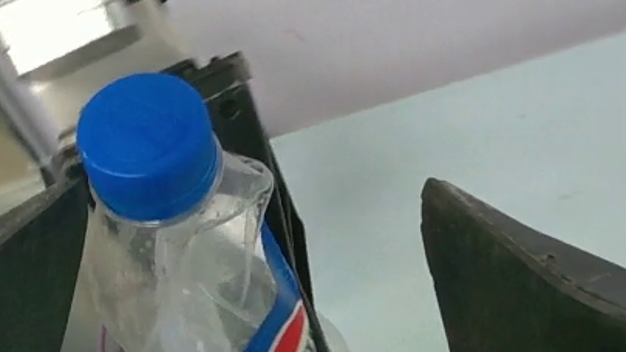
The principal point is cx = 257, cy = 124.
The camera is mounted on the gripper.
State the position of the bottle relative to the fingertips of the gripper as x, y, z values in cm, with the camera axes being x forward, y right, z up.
(0.9, -1.5, -2.7)
